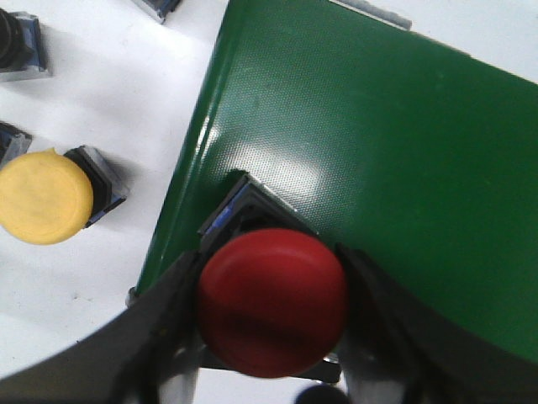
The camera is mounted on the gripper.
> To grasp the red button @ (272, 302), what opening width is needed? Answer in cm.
about 3.8 centimetres
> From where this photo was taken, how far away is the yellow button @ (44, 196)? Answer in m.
about 0.169 metres
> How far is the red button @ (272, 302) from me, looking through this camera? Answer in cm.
about 10.1 centimetres
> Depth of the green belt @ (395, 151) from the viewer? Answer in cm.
about 19.0 centimetres
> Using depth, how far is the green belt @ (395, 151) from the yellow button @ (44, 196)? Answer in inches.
about 6.0 inches
